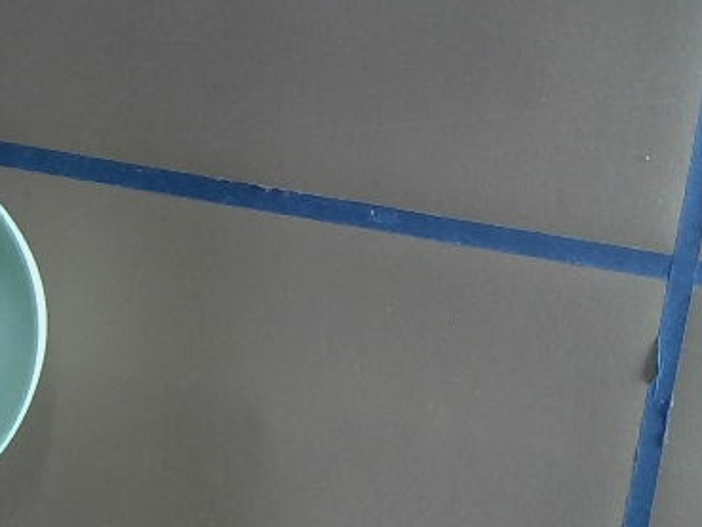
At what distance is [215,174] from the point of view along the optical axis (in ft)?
1.143

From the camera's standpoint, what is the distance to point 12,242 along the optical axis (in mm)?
320

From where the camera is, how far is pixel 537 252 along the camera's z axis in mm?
358

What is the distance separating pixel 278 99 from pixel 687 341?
0.621 feet

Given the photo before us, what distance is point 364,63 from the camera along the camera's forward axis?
0.352m

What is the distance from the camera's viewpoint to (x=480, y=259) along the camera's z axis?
35.6 centimetres

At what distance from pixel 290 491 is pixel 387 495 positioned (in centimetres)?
3.9

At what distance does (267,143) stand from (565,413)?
161 millimetres

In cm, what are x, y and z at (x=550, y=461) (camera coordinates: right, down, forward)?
(7.9, 7.9, 35.9)

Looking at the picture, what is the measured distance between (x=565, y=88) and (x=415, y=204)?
0.075 metres

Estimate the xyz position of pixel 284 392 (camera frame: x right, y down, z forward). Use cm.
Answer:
(-2.7, 5.2, 35.2)

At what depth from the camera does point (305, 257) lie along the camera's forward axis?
35.1cm

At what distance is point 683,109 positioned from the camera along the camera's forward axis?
0.361 m

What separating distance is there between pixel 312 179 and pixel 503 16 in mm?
99

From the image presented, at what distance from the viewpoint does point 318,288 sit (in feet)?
1.154

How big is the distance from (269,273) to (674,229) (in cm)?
16.2

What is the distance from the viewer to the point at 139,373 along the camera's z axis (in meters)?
0.348

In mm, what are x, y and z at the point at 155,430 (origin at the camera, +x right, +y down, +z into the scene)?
(-79, 67, 349)
